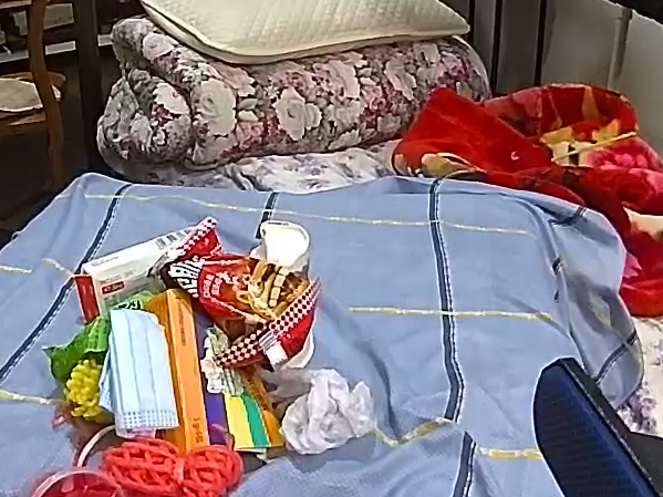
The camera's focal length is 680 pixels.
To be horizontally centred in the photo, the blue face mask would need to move right.
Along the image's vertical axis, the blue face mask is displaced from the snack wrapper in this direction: down.
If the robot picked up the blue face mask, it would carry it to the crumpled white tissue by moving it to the right in the frame.
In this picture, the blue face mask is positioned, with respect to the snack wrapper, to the left.
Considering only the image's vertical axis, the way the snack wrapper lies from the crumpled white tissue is up.
